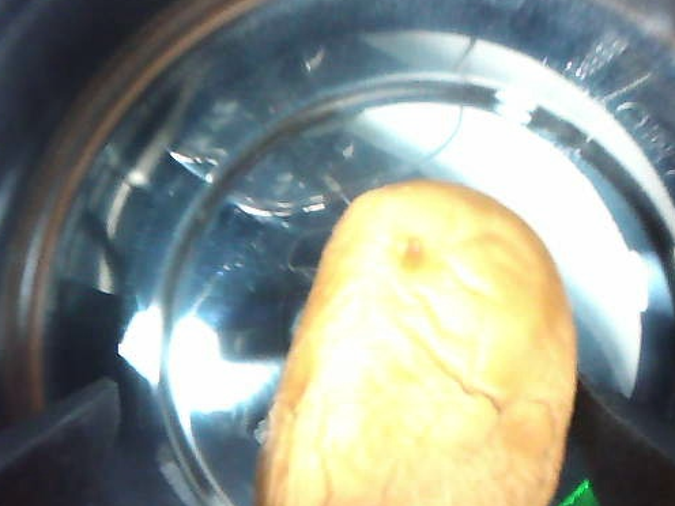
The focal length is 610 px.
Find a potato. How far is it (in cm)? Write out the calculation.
Location: (421, 415)
Opposite edges: (284, 368), (568, 421)
Apparent size = √((568 − 284)² + (421 − 368)²) = 289 px
Actual size ≈ 4.7 cm
Depth = focal length × actual size / apparent size = 610 × 4.7 / 289 = 9.9 cm
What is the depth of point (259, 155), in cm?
15.6
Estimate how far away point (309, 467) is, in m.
0.09
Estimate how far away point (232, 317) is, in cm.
15.8
